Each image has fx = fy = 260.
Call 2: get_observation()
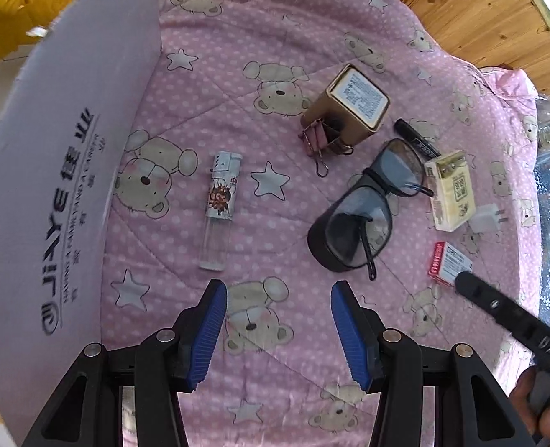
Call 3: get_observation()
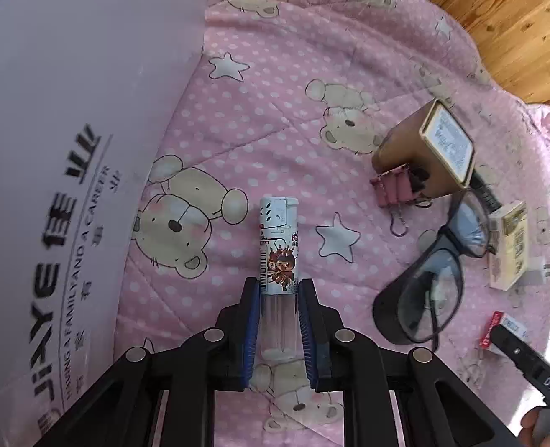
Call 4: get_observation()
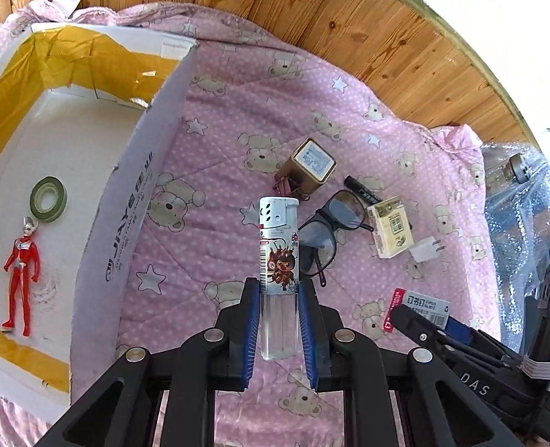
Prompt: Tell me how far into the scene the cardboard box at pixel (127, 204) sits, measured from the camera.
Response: about 16.1 cm

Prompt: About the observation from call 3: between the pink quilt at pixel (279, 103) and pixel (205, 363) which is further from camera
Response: the pink quilt at pixel (279, 103)

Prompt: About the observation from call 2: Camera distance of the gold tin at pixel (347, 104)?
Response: about 15.7 cm

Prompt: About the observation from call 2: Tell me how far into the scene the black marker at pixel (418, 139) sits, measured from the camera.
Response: about 22.4 cm

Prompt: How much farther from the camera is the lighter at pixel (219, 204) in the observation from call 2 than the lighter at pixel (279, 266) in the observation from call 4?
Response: 4.9 cm

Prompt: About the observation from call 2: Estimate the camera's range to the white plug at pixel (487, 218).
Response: about 22.7 cm

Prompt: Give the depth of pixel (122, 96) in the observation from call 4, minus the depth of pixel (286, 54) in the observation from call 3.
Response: 8.9 cm

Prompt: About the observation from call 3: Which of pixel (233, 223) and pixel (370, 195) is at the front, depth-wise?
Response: pixel (233, 223)

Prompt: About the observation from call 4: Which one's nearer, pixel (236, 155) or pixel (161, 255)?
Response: pixel (161, 255)

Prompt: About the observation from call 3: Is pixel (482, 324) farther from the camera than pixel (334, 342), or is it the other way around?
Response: pixel (482, 324)

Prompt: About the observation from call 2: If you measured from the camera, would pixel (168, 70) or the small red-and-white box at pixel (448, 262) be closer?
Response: pixel (168, 70)

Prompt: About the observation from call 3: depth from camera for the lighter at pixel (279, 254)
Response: about 11.8 cm

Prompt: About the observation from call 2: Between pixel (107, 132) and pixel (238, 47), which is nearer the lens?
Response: pixel (107, 132)

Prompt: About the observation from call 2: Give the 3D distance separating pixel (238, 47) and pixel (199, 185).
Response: about 13.0 cm

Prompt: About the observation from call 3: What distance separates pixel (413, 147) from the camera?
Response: about 12.4 cm

